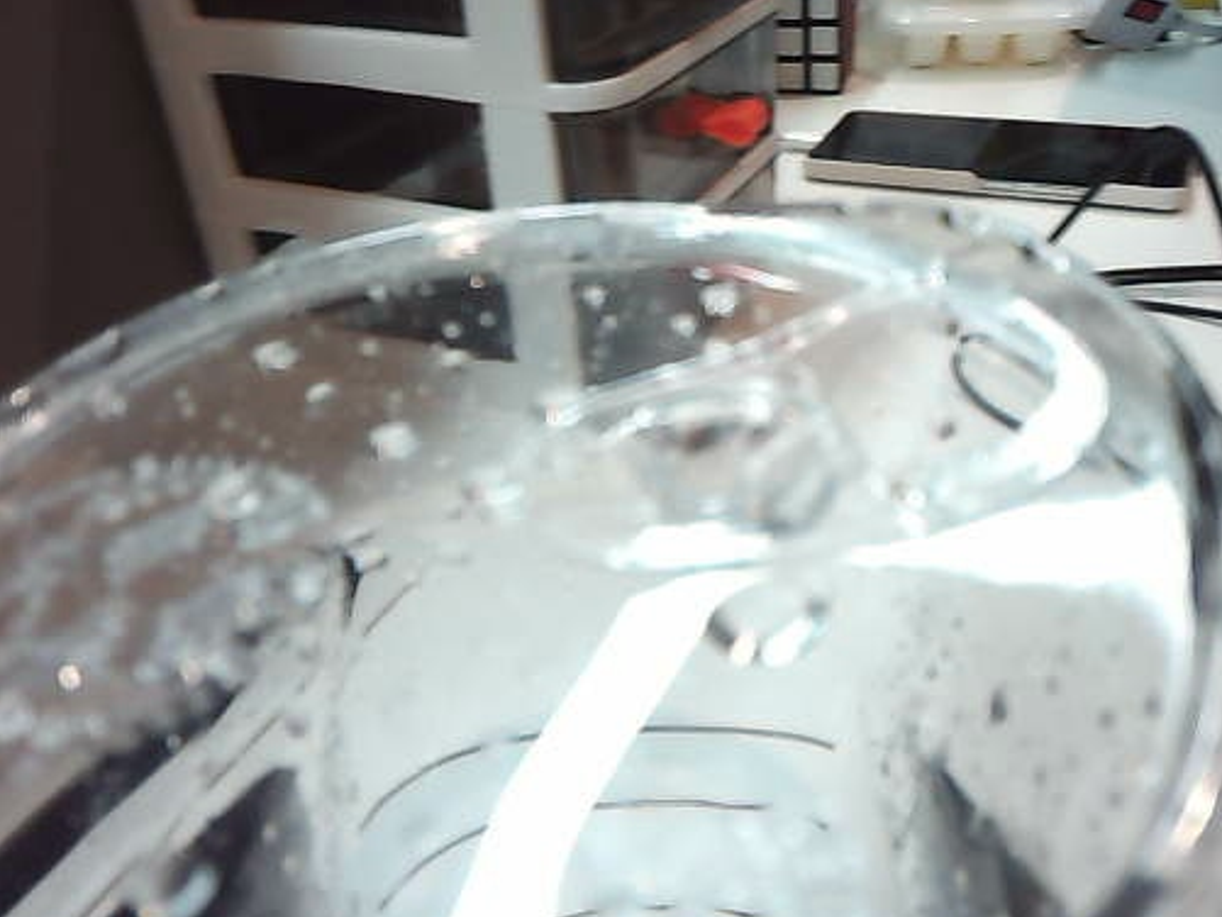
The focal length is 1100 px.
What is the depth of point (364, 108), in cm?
31.8
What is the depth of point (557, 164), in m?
0.294
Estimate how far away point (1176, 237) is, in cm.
43.1
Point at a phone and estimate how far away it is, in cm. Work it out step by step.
Pixel: (898, 149)
Edges: (811, 149), (1188, 170)
Span in pixels = sqrt((1188 - 811)**2 + (170 - 149)**2) = 378 px
Real span ~ 16.2 cm
Distance = focal length * real span / span in pixels = 1100 * 16.2 / 378 = 47.1 cm
